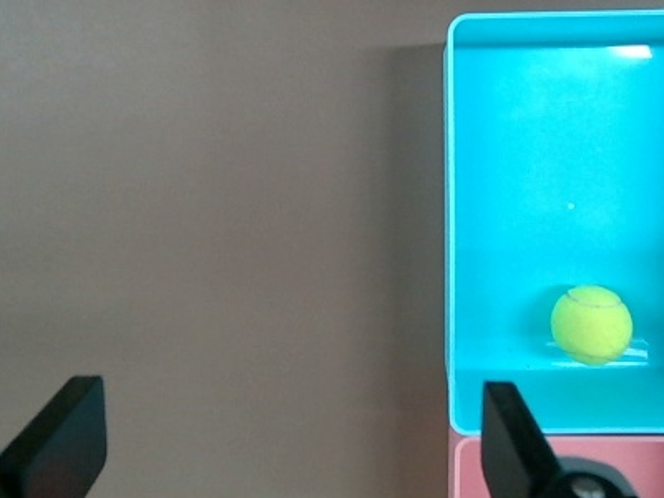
Relative to the gripper, how far over to the left or right is the tennis ball?
Answer: Right: 22cm.
After going 20cm forward, am I still short of the tennis ball? (yes/no)
Answer: Yes.
